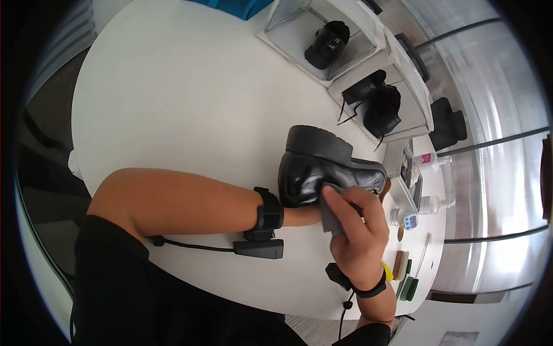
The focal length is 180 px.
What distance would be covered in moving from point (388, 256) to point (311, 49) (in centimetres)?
66.1

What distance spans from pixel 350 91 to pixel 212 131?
32.3 cm

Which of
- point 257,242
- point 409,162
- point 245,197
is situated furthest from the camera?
point 409,162

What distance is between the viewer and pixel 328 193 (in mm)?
197

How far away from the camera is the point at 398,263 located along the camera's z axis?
46.6 centimetres

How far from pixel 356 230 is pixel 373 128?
0.365 m

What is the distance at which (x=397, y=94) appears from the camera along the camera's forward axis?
0.404m

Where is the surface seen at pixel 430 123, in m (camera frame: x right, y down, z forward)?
(0.349, -0.132, 0.297)

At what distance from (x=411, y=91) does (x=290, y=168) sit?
30.5 centimetres

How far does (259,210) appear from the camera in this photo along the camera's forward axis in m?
0.208

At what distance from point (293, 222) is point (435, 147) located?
1914 millimetres

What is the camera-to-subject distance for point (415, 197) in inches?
19.69

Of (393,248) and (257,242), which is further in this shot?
(393,248)

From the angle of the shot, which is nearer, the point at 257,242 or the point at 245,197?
the point at 245,197

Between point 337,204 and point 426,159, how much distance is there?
65.3 cm

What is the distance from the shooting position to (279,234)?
268 mm

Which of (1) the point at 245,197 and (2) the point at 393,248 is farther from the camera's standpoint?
(2) the point at 393,248

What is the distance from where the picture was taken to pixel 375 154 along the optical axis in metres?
0.457

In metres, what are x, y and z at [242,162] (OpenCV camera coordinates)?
(-0.062, -0.024, 0.255)

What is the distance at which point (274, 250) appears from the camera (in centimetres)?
23.0

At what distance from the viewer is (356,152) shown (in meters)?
0.418

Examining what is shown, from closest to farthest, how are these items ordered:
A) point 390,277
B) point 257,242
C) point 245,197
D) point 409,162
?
point 245,197 < point 257,242 < point 390,277 < point 409,162

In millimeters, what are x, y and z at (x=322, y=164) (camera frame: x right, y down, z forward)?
(48, -18, 220)
